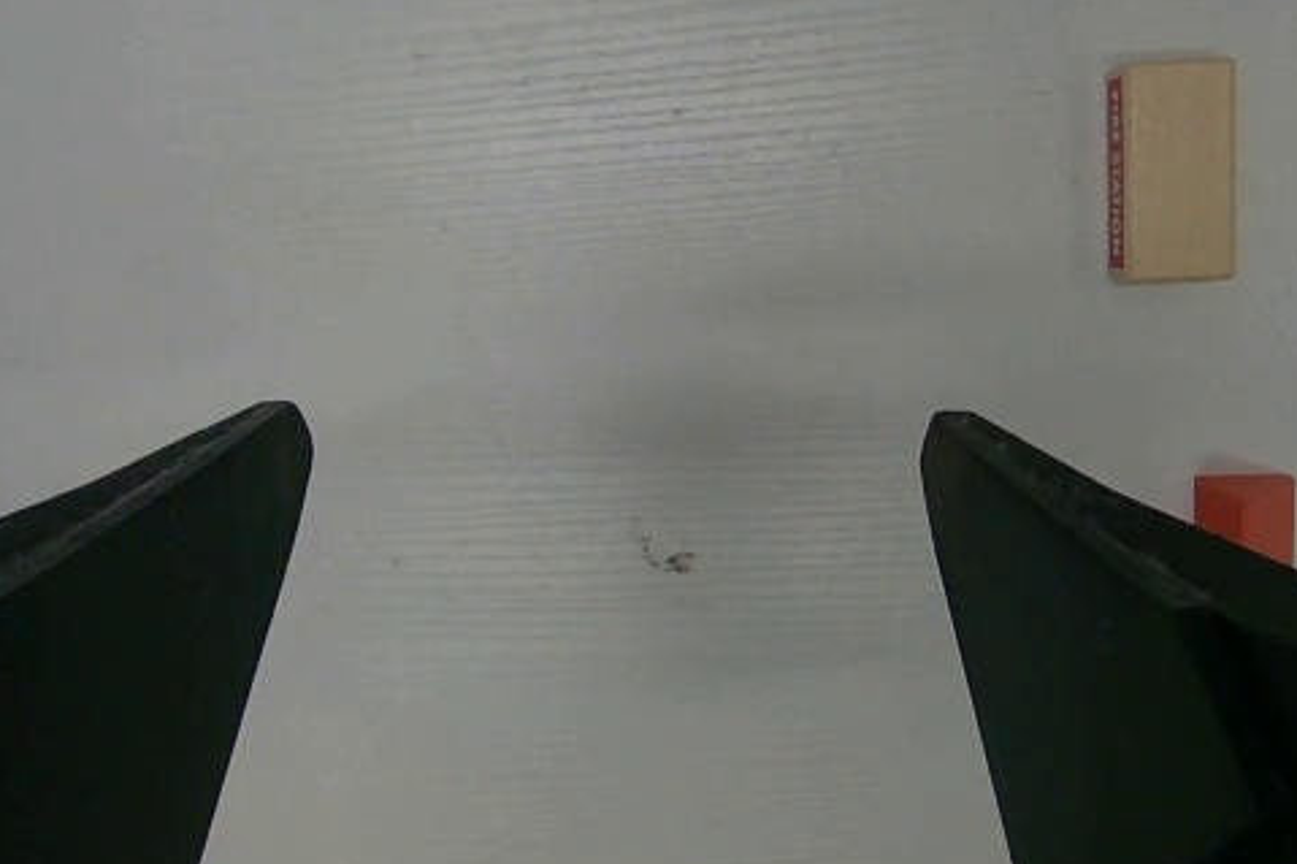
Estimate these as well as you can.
[INFO] the marked block at column 1171, row 109 physical width: 3.2 centimetres
[INFO] object length the marked block at column 1171, row 109: 5.8 centimetres
